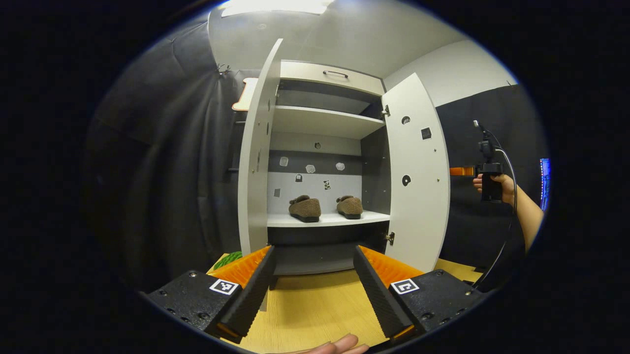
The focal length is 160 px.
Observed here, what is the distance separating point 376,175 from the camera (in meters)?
0.668

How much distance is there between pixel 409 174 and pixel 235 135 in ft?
2.725

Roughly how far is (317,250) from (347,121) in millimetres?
672

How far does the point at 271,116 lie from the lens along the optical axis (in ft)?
1.368

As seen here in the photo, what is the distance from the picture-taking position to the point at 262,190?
0.352 meters

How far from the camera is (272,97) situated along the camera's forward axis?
1.260 ft

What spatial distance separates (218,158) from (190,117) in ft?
0.995

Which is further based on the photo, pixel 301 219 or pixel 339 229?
pixel 339 229

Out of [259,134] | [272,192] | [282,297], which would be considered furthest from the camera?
[272,192]

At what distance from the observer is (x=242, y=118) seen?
744 mm

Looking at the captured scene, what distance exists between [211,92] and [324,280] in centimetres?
128.2

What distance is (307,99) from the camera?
657mm

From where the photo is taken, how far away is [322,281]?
523mm

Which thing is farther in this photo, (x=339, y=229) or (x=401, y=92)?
(x=339, y=229)

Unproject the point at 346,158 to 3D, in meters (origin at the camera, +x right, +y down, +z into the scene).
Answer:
(0.165, -0.126, 0.803)

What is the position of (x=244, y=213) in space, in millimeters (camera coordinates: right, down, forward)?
(-102, 55, 207)

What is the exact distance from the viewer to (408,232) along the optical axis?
42.6 centimetres
